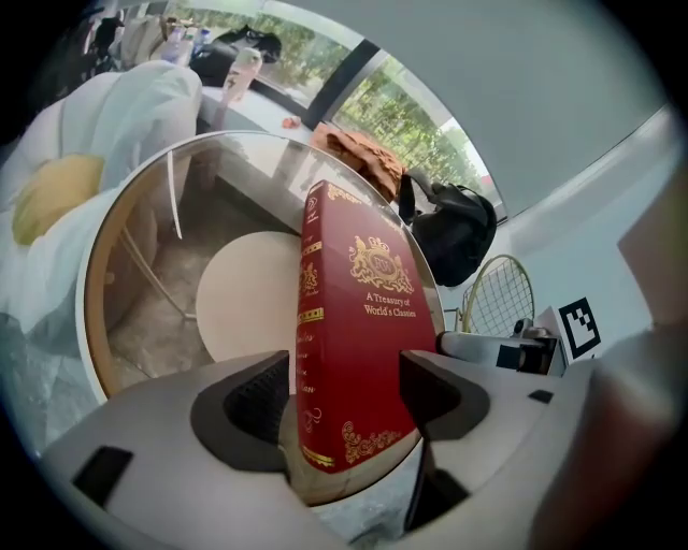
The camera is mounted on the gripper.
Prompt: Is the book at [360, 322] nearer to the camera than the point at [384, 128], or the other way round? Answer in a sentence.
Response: That's the book at [360, 322].

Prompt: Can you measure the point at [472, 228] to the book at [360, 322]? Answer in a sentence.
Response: It's about 0.51 m.

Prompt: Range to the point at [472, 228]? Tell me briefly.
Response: Maybe 0.42 m.

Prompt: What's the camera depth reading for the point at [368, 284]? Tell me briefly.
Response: Somewhere near 0.16 m.

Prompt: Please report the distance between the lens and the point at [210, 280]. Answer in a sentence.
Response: The camera is 0.30 m from the point at [210, 280].

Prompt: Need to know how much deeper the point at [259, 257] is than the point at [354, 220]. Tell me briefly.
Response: 0.21 m behind.

